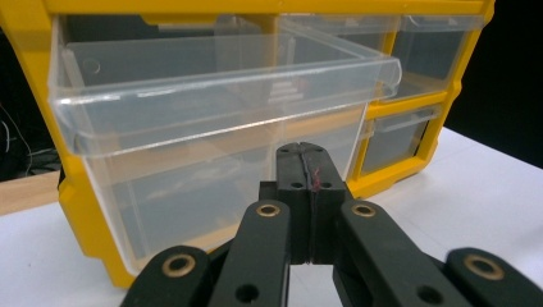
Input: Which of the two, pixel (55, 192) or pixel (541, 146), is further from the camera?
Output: Pixel (541, 146).
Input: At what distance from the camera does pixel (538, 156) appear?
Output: Roughly 108.3 cm.
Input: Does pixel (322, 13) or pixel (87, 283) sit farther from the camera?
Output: Pixel (87, 283).
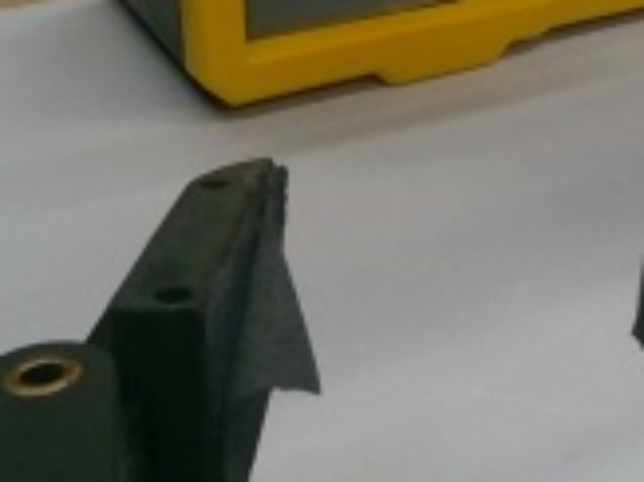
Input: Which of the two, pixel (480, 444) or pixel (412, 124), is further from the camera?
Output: Pixel (412, 124).
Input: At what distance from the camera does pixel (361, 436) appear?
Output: Roughly 19.5 cm.
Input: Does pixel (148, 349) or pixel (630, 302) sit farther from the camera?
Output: Pixel (630, 302).
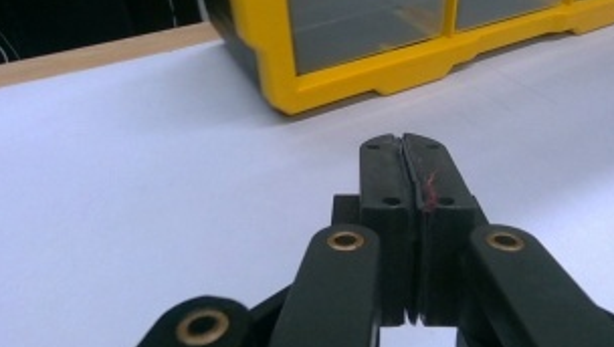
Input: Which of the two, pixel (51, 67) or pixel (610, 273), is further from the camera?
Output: Pixel (51, 67).
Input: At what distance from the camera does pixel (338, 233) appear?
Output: Roughly 7.8 cm.
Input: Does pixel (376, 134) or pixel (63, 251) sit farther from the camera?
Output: Pixel (376, 134).
